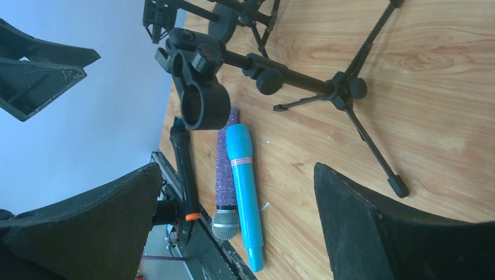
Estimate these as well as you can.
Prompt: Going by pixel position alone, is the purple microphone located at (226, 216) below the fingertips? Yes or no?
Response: Yes.

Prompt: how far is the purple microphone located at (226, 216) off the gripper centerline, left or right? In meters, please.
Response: For the purple microphone located at (226, 216): 0.027 m left.

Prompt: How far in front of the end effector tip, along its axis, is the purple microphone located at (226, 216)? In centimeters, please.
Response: Estimated 9.0 cm.

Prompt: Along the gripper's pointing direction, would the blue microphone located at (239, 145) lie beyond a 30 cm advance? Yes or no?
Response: no

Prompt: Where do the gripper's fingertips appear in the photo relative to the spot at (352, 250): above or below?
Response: The gripper's fingertips appear above the spot at (352, 250) in the photo.

